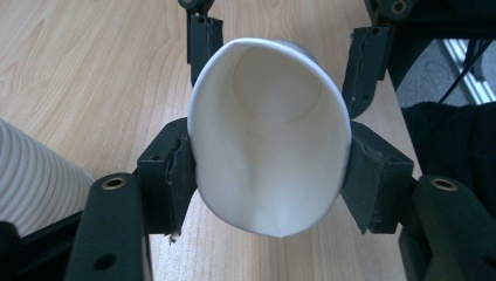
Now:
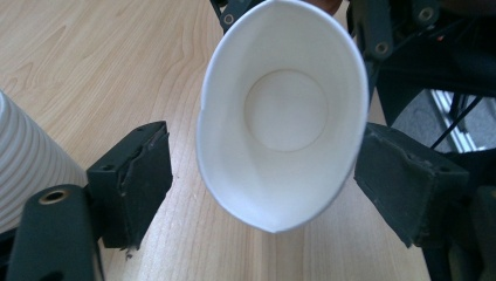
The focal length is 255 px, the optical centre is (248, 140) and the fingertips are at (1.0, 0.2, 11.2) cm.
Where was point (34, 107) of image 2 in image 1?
[24, 109]
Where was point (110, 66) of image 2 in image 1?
[95, 56]
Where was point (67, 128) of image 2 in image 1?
[60, 127]
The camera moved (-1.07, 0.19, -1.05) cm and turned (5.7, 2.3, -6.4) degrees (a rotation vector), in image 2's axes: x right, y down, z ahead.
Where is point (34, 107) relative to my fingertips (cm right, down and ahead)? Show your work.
Same point in image 1: (24, 109)
Lens distortion: small
Without the rotation = (24, 109) rotated by (-5.7, -2.3, 6.4) degrees = (12, 108)
Disparity in x = 12 − 34 = -22 px
Pixels from centre = 12 − 248 = -236 px
Depth = (focal length × move right − pixels from centre × move ahead) ÷ disparity = (255 × (-1.07) − (-236) × (-1.05)) ÷ (-22) = (-272.85 − 247.8) ÷ (-22) = -520.65 ÷ (-22) = 23.7 cm
Right of the camera ≈ -20.1 cm
Down from the camera ≈ -3.2 cm
From the fingertips = (right, down, depth) − fingertips = (-20.1, -3.2, 23.7) − (1.0, 0.2, 11.2) = (-21.1, -3.4, 12.5) cm
Between the fingers? no
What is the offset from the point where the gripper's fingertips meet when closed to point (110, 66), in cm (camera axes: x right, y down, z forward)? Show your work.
Same point in image 1: (95, 56)
Lens distortion: small
Without the rotation = (95, 56) rotated by (-5.7, -2.3, 6.4) degrees = (95, 65)
Disparity in x = 95 − 110 = -15 px
Pixels from centre = 95 − 248 = -153 px
Depth = (focal length × move right − pixels from centre × move ahead) ÷ disparity = (255 × (-1.07) − (-153) × (-1.05)) ÷ (-15) = (-272.85 − 160.65) ÷ (-15) = -433.5 ÷ (-15) = 28.9 cm
Right of the camera = (x − centre x) × depth ÷ focal length = (110 − 248) × 28.9 ÷ 255 = -15.6 cm
Down from the camera = (y − centre y) × depth ÷ focal length = (66 − 140) × 28.9 ÷ 255 = -8.4 cm
From the fingertips = (right, down, depth) − fingertips = (-15.6, -8.4, 28.9) − (1.0, 0.2, 11.2) = (-16.6, -8.6, 17.7) cm
Between the fingers? no
